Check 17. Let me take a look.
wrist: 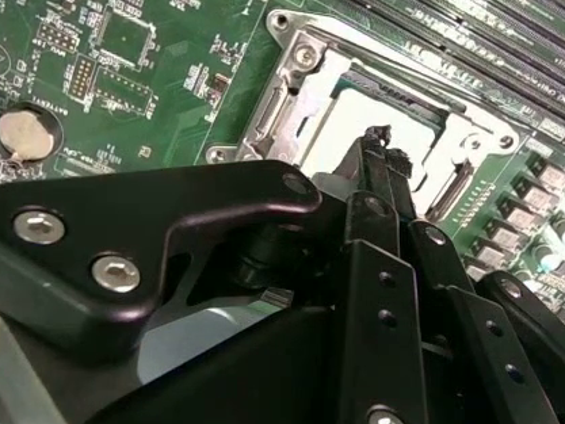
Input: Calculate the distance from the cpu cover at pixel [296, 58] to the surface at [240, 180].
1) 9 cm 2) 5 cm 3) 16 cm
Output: 1
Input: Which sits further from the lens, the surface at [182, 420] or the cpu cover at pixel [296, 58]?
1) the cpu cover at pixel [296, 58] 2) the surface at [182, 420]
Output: 1
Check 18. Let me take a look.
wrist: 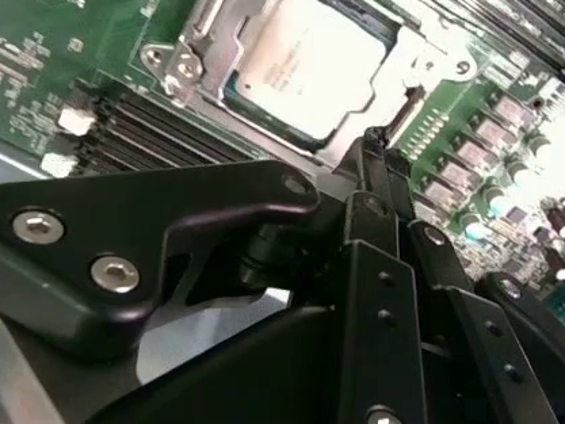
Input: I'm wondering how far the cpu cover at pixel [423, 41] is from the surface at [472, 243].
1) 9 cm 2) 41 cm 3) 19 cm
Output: 1
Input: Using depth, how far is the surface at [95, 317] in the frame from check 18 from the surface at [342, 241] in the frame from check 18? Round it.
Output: 5 cm
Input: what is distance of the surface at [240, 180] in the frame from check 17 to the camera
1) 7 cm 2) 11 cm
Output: 2
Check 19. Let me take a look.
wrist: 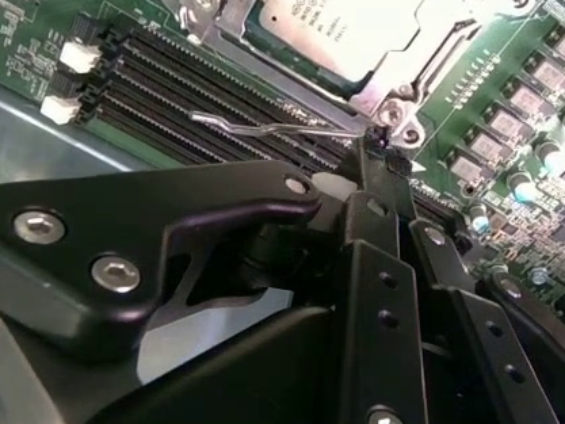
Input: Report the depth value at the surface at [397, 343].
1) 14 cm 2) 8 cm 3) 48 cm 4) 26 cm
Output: 2
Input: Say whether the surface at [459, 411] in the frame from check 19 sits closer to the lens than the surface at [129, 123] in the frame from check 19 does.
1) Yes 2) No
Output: 1
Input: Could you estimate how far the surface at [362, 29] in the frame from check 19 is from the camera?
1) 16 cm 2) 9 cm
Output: 1
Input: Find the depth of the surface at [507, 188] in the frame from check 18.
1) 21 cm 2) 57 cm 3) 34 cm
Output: 1
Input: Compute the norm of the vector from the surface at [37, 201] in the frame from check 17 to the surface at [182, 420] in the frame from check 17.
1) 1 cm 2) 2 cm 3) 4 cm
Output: 3
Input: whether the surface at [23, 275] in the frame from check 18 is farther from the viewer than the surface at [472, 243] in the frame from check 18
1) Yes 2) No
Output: 2
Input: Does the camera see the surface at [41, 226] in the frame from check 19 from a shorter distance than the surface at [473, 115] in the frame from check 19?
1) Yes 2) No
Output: 1
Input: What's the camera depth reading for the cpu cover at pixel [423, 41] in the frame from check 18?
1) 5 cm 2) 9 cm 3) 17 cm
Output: 3
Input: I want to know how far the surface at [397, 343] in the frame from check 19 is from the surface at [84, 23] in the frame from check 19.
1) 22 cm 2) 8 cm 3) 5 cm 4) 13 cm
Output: 4
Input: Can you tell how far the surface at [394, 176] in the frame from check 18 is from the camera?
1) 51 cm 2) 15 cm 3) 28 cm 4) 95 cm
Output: 2
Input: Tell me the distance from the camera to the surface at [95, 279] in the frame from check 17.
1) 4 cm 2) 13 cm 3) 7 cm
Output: 3
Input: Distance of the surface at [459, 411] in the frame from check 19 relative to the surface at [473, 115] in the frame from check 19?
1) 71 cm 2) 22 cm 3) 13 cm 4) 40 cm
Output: 3
